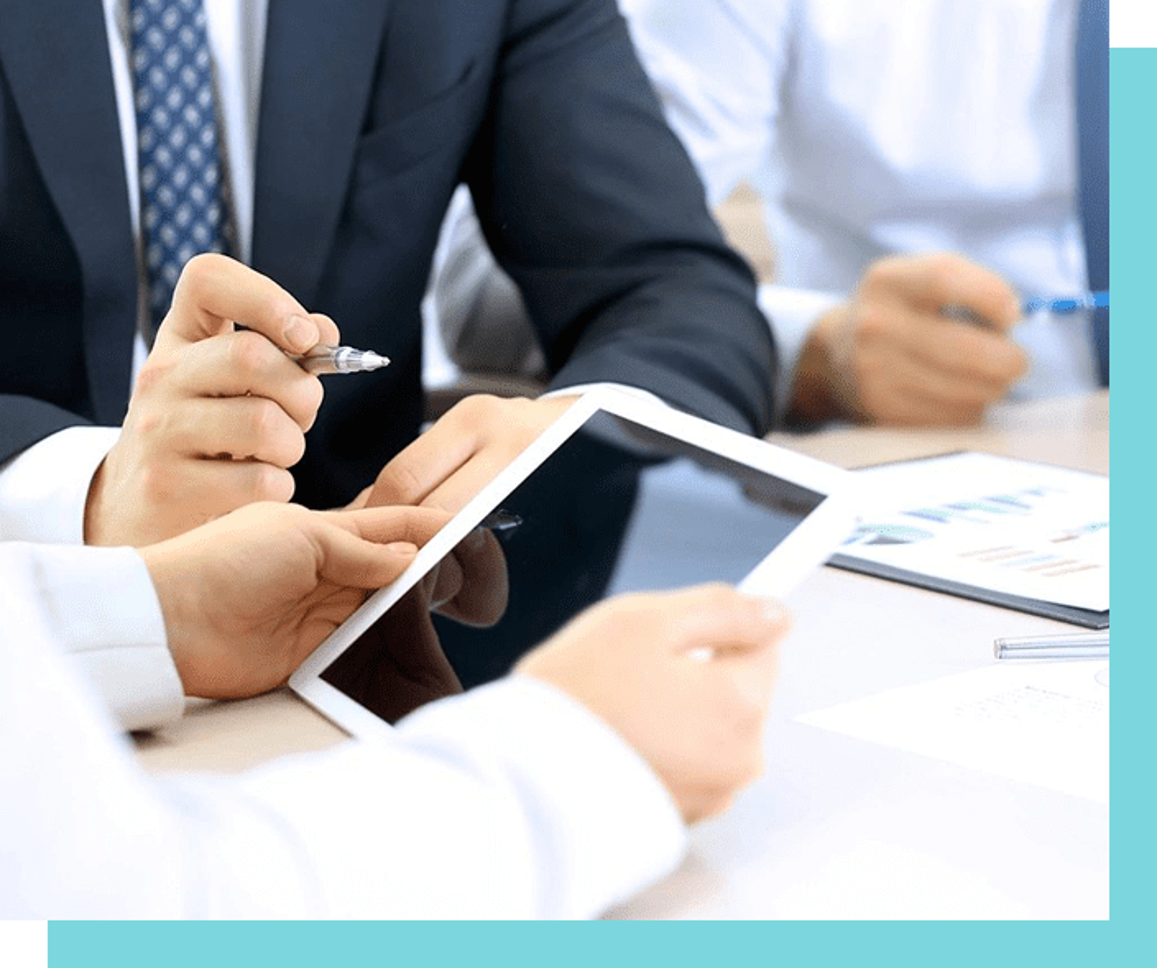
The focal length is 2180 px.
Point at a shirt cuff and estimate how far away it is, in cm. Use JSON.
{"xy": [571, 791], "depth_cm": 66.7}
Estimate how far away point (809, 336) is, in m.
1.61
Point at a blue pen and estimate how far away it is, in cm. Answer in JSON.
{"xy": [1034, 306], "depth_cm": 147.6}
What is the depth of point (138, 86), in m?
1.28
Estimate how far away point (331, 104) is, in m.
1.30
